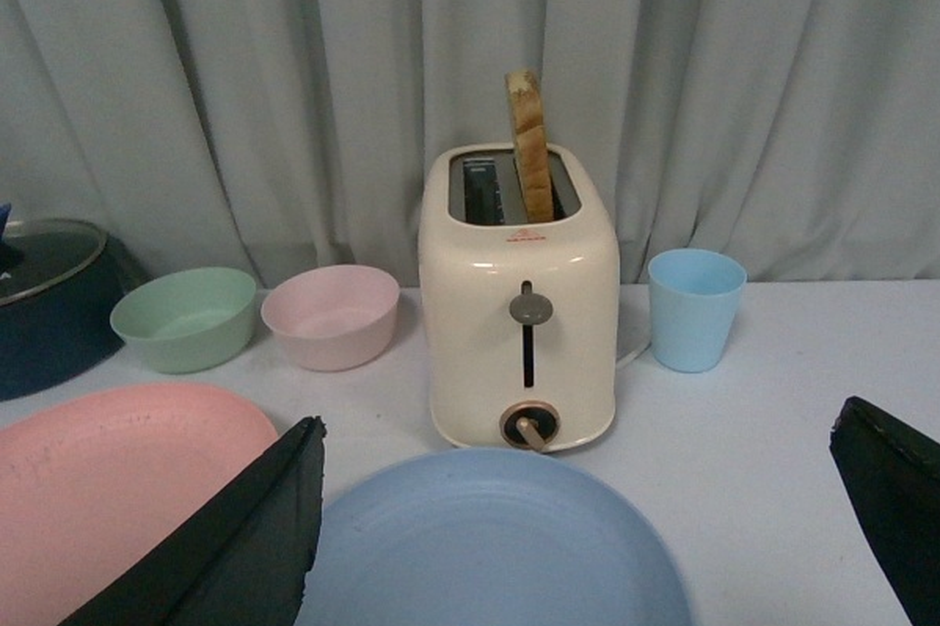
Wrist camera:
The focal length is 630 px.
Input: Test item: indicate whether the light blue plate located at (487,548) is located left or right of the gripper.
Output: Left
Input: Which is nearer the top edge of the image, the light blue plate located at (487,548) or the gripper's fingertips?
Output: The gripper's fingertips
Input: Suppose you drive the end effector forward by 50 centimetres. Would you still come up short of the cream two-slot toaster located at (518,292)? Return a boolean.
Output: False
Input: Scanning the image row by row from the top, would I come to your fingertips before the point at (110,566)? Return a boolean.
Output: True
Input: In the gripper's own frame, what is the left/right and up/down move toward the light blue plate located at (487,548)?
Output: Left 1.8 centimetres, down 26.0 centimetres
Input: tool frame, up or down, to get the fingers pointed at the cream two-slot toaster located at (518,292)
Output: Down
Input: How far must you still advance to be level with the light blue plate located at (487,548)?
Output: 16.9 centimetres
